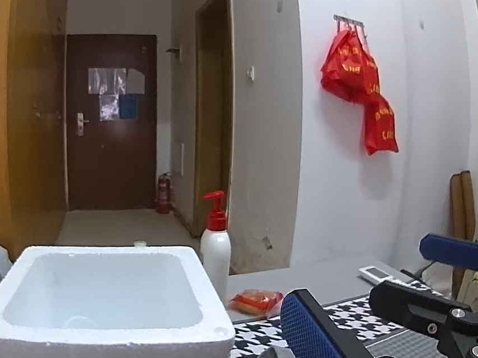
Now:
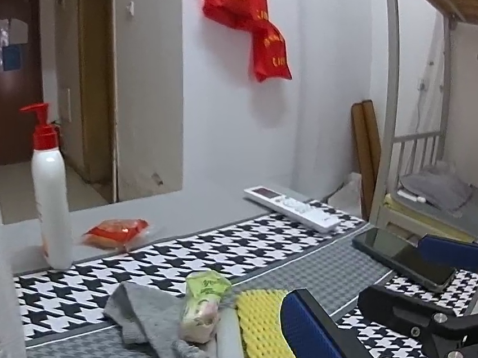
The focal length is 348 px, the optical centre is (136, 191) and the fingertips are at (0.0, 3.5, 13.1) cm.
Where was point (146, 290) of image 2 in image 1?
[288, 352]
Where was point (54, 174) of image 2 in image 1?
[224, 252]
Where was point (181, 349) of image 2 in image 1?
out of view
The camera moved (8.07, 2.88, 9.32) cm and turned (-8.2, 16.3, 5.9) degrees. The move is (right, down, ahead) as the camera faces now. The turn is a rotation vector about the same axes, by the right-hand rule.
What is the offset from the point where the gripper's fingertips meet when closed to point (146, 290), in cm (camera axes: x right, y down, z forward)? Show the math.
In image 1: (288, 352)
Lens distortion: too large to triangulate
Depth by eye ≈ 32.5 cm
Right of the camera ≈ 0.9 cm
Down from the camera ≈ 9.6 cm
From the fingertips = (right, down, depth) − fingertips = (0.9, 9.6, 32.5) − (0.0, 3.5, 13.1) = (0.9, 6.1, 19.4) cm
Between the fingers? no
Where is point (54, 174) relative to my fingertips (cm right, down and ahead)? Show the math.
In image 1: (224, 252)
Lens distortion: too large to triangulate
Depth by eye ≈ 37.9 cm
Right of the camera ≈ -9.1 cm
Down from the camera ≈ -1.8 cm
From the fingertips = (right, down, depth) − fingertips = (-9.1, -1.8, 37.9) − (0.0, 3.5, 13.1) = (-9.1, -5.3, 24.8) cm
Between the fingers? no
